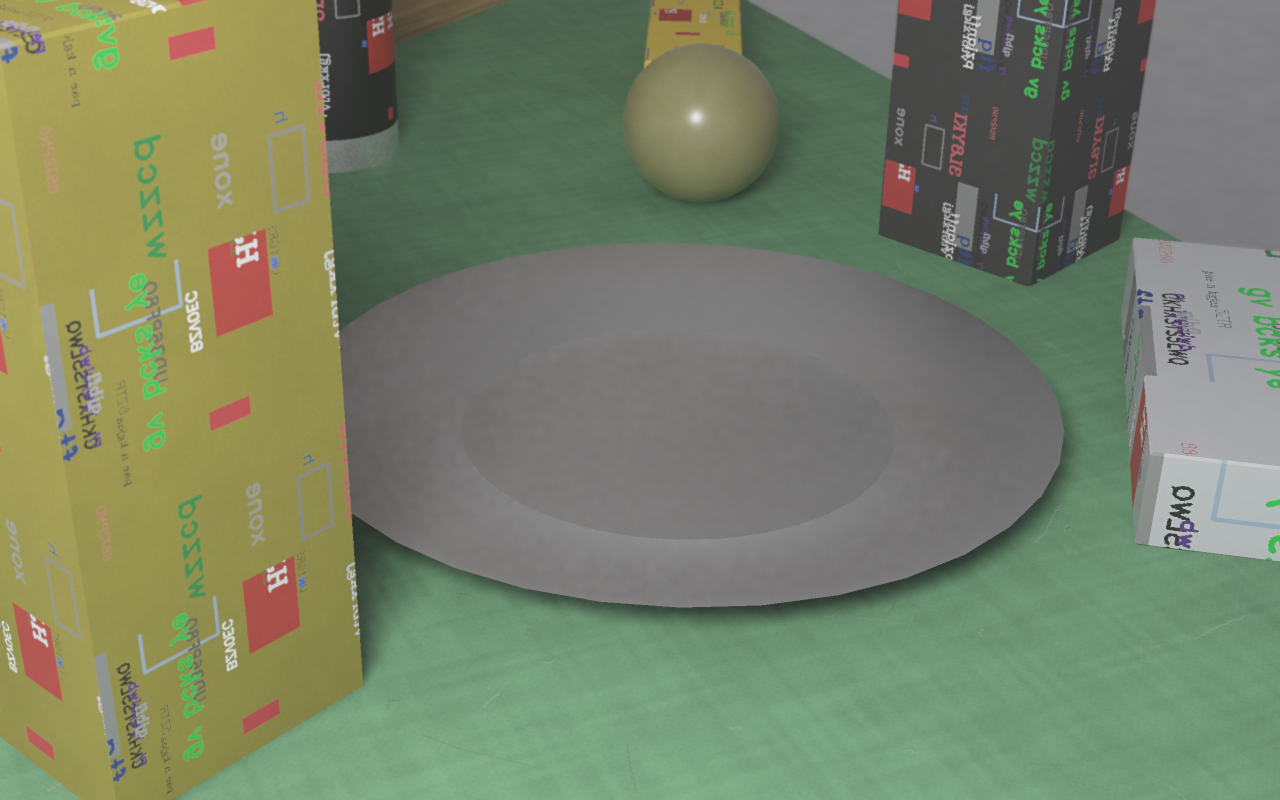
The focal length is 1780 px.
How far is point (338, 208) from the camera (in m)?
0.757
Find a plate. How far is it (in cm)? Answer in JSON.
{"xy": [689, 425], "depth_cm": 58.5}
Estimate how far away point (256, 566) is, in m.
0.421
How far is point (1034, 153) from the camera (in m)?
0.674
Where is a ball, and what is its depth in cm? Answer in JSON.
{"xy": [700, 122], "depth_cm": 72.7}
